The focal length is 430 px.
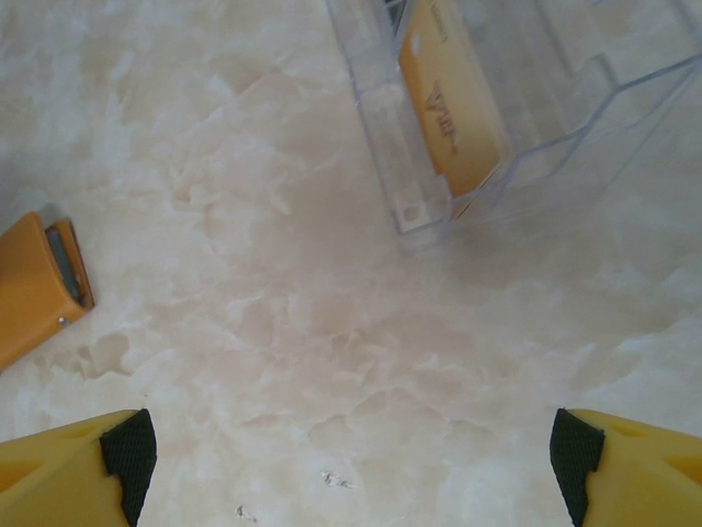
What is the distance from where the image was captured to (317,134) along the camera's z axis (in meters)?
0.251

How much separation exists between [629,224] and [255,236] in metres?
0.191

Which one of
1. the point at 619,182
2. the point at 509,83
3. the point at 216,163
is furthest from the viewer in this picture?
the point at 216,163

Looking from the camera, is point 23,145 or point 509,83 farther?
point 23,145

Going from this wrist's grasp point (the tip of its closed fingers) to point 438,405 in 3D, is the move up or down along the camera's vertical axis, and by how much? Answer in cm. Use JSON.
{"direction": "down", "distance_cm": 3.0}

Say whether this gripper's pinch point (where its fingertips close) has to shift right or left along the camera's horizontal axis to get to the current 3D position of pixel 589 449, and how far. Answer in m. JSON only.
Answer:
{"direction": "right", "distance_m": 0.044}

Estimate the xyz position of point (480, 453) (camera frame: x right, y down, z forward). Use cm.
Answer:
(5.9, 8.5, 19.6)

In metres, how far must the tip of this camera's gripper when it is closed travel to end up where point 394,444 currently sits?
0.126

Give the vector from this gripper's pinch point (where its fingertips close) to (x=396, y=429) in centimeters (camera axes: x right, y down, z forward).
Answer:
(2.1, 4.3, 11.5)

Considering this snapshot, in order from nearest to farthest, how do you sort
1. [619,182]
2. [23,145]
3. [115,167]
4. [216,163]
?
1. [619,182]
2. [216,163]
3. [115,167]
4. [23,145]

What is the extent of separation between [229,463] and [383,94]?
0.716 feet

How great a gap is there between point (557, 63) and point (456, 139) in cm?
9.8

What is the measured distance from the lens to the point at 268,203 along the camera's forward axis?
0.826 feet

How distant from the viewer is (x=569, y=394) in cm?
19.0

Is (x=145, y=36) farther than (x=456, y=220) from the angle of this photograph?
Yes

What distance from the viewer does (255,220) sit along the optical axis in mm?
252

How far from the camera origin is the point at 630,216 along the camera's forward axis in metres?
0.197

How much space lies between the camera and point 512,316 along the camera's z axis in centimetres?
20.3

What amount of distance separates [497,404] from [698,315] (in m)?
0.093

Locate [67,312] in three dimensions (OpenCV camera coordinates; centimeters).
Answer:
(-17.4, 2.7, 26.2)

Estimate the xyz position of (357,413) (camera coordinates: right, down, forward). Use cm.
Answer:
(0.3, 7.2, 21.5)

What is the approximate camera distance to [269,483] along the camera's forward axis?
0.221 m

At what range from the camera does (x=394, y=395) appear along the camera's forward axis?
0.211 meters

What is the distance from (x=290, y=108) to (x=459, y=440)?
0.206 m

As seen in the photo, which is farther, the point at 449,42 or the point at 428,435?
the point at 428,435

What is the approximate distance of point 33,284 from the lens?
266mm

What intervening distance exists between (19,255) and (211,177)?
0.136m
